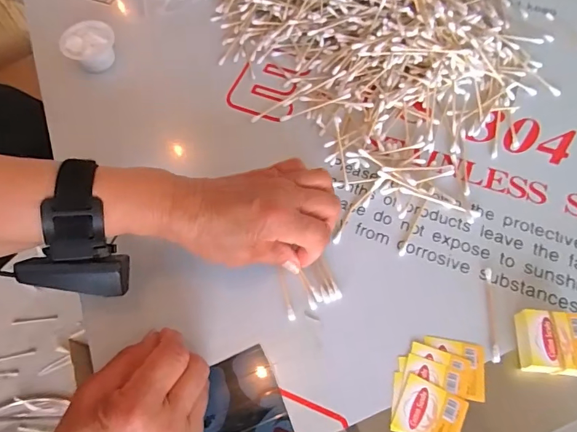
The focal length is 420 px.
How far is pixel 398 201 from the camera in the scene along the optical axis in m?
0.362

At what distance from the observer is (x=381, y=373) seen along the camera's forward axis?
308mm

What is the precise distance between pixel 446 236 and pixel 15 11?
1.122 m

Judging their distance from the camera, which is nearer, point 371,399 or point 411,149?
point 371,399

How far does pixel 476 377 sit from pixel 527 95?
0.278 metres

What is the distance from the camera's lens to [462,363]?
30.7cm

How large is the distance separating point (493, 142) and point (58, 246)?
376mm

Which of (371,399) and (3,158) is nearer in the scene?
(3,158)

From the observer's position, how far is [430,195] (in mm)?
366

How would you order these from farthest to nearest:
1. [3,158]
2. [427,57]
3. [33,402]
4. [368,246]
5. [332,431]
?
[33,402] → [427,57] → [368,246] → [332,431] → [3,158]

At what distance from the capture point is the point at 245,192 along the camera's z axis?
30.0 centimetres

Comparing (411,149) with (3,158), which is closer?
(3,158)

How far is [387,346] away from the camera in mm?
317

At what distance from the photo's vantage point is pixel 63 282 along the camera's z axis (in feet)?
0.960

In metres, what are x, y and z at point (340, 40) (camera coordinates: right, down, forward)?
(0.053, -0.179, 0.425)

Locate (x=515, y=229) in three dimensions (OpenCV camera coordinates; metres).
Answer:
(0.193, 0.012, 0.354)

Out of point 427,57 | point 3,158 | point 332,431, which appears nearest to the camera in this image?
point 3,158

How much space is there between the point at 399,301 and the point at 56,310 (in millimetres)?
708

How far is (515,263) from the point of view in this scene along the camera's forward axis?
13.43 inches

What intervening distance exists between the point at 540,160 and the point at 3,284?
0.913 meters

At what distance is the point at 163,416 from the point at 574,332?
0.280m

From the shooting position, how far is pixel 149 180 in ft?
0.948

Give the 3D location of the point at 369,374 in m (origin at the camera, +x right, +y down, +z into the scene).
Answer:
(0.060, 0.118, 0.308)
